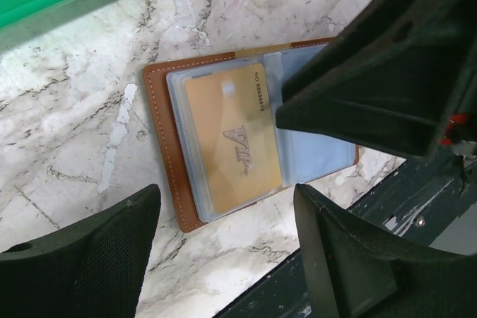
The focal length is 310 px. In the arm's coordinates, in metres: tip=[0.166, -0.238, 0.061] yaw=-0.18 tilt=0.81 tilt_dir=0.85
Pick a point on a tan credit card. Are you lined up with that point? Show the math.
Tan credit card: at (227, 95)
Where the gripper would land if it went straight down: (196, 170)
Error right in the image ~ 0.020 m
Error up in the image ~ 0.044 m
Image right, in the arm's axes = (cos(yaw), sin(yaw)) = (cos(-0.18), sin(-0.18)) = (0.984, -0.179)
Image up, in the arm's axes = (-sin(yaw), cos(yaw)) = (0.179, 0.984)
Move = error right * image right + error up * image up = 0.020 * (0.984, -0.179) + 0.044 * (0.179, 0.984) = (0.028, 0.040) m
New position = tip + move = (0.166, -0.238) + (0.028, 0.040) = (0.194, -0.198) m
Distance to move = sqrt(0.028**2 + 0.040**2) = 0.049 m
Lined up (within 0.02 m)? 0.049 >= 0.02, so no
